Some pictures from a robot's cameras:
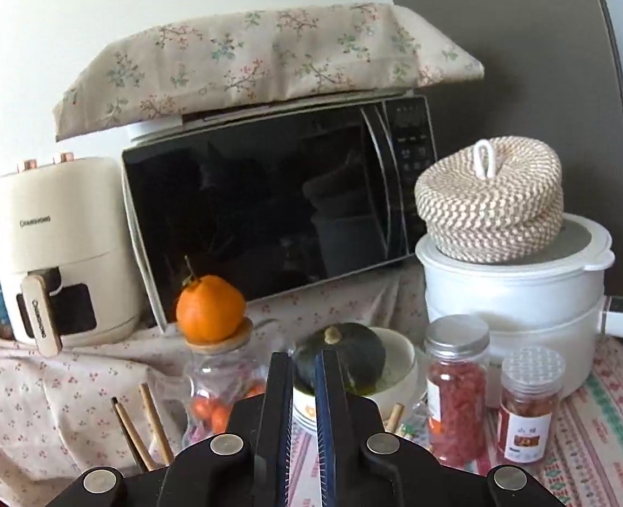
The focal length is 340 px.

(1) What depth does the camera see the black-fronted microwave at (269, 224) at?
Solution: roughly 22.2 in
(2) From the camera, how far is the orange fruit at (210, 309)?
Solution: roughly 17.1 in
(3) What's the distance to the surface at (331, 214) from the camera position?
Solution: roughly 23.3 in
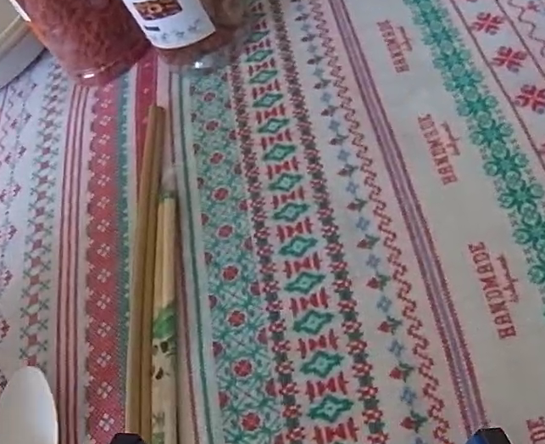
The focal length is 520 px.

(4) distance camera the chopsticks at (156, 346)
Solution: roughly 9.9 in
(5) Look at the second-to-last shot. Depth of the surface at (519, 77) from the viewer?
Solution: roughly 23.4 in
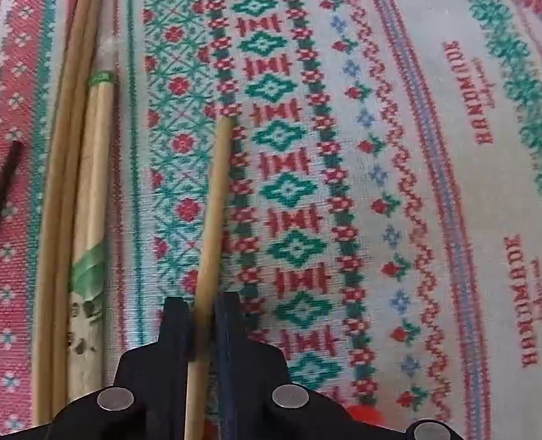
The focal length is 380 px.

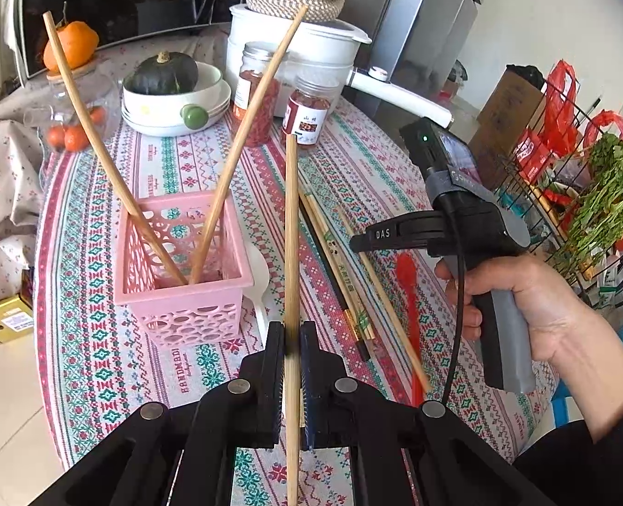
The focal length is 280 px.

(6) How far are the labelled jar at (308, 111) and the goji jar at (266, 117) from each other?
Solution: roughly 2.4 in
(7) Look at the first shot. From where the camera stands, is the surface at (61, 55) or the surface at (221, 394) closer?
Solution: the surface at (221, 394)
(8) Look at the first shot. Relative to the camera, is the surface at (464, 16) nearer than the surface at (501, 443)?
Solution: no
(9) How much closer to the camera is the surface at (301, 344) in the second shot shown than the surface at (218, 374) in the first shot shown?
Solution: 9.0 in
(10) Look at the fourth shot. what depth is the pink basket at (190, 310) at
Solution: roughly 6.3 in
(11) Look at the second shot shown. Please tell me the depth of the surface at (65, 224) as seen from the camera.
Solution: roughly 12.7 in
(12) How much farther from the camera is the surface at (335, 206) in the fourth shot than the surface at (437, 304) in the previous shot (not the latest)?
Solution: 9.2 in
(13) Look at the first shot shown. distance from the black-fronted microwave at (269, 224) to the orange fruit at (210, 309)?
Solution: roughly 6.8 in
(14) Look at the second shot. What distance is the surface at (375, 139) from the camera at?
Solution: roughly 11.0 in
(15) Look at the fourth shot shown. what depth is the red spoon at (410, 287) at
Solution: roughly 12.1 in
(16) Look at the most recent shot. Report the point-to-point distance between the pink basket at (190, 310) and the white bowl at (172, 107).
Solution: roughly 11.4 in
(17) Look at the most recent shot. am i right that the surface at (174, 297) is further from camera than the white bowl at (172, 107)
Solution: no
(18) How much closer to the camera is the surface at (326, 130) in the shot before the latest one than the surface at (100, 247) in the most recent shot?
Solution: 3.6 in
